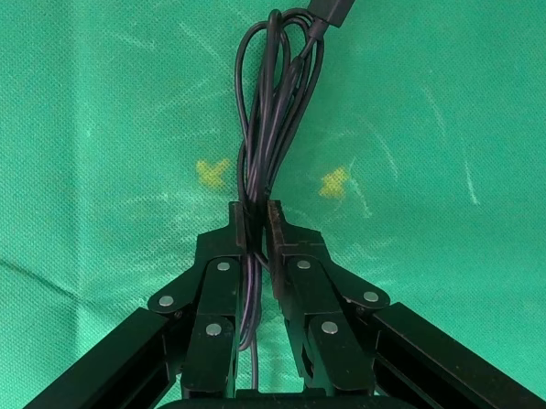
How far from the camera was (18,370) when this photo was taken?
0.150m

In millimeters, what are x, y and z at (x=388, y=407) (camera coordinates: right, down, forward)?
(19, 33, 67)

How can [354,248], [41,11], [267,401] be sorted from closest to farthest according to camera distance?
[267,401], [41,11], [354,248]

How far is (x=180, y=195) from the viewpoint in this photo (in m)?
0.159

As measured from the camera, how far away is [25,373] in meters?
0.151

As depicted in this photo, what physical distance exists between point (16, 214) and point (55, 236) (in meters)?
0.016

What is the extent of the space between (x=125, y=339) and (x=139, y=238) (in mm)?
77

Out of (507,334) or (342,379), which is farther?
(507,334)

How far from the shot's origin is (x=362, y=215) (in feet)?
0.592

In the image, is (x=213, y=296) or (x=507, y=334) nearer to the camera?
(x=213, y=296)

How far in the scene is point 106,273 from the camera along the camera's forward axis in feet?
0.507

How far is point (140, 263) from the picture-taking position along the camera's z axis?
0.158 metres

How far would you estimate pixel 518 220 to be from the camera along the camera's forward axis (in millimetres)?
202

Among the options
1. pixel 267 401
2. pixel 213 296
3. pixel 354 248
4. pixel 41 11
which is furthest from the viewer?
pixel 354 248

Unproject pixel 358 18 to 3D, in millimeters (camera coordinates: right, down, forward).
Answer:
(34, -76, 169)

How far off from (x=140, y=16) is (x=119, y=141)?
0.048 metres

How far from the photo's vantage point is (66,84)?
142 mm

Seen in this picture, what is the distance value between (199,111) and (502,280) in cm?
16.5

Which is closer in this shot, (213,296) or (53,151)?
(213,296)

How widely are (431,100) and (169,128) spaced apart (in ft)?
0.371

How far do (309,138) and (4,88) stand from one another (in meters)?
0.119

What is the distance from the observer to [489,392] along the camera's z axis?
0.254 ft

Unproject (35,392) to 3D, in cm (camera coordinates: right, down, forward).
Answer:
(-9.8, 7.8, 15.3)
